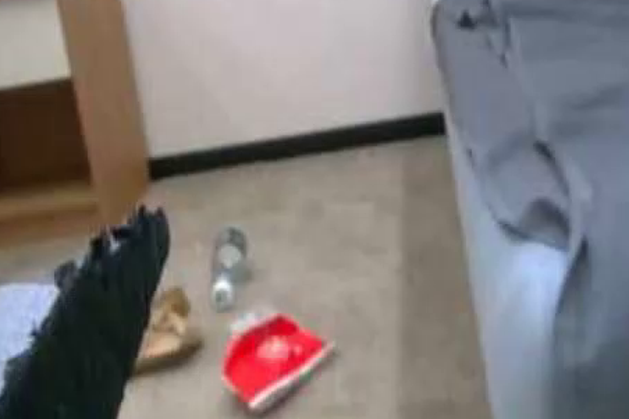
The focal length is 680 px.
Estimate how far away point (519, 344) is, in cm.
35.2
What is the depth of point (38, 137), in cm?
179.9
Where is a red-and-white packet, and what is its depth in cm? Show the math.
Position in the image: (274, 351)
Opposite edges: (230, 389), (300, 326)
Apparent span = sqrt((300 - 230)**2 + (389 - 326)**2) = 94 px
Physical span ~ 13.7 cm
Distance = focal length * physical span / apparent span = 680 * 13.7 / 94 = 99.1 cm
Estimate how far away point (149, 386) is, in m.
0.983
